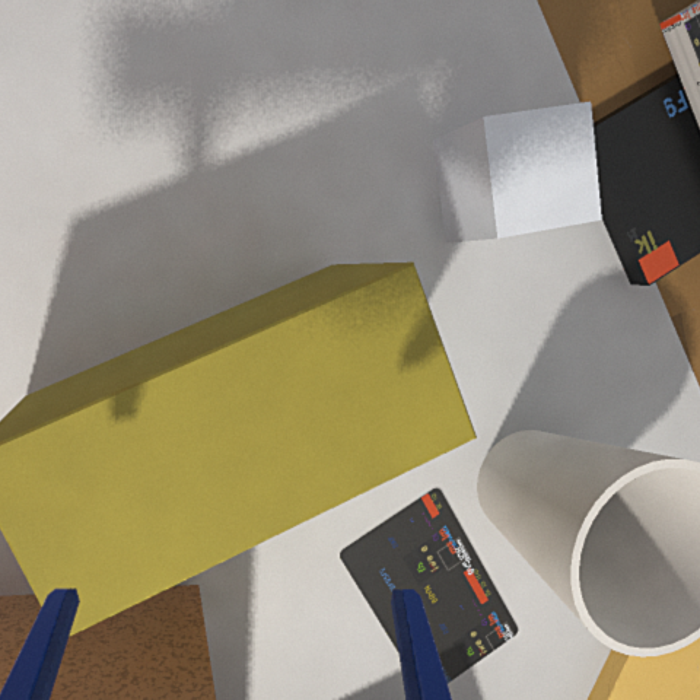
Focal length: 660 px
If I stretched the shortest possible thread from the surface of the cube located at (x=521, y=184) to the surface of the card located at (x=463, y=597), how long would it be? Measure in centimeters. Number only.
10.8
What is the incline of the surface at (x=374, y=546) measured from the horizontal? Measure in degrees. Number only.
0
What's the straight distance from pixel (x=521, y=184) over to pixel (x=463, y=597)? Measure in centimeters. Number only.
18.5
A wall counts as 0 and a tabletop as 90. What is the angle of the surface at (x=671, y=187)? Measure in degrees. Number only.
90
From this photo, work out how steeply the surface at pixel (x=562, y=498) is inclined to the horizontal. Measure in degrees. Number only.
83
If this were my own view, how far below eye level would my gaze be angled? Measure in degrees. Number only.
72
